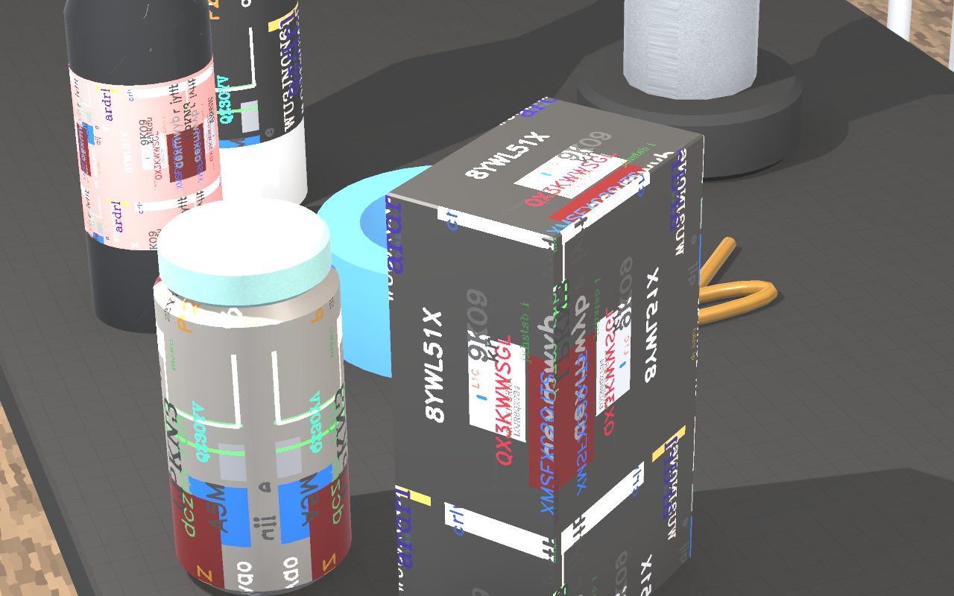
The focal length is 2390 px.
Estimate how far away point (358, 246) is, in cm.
99.2
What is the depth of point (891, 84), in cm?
126.6
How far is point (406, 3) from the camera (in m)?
1.39
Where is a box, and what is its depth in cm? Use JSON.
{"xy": [546, 357], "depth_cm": 74.2}
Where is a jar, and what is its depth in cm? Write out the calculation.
Pixel: (253, 395)
Endpoints: (163, 401), (344, 392)
Apparent span = √((344 − 163)² + (401 − 392)²) = 181 px
Real span ≈ 6.3 cm
Distance = focal length × real span ÷ apparent span = 2390 × 6.3 ÷ 181 = 83.2 cm
